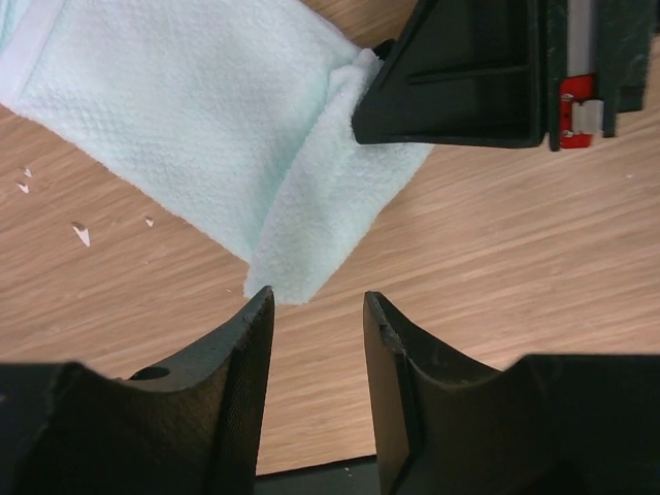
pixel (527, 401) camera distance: 4 centimeters.
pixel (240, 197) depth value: 20 centimeters.
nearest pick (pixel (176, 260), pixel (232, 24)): Pixel (232, 24).
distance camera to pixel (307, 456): 30 centimeters.
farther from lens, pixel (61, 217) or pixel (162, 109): Pixel (61, 217).
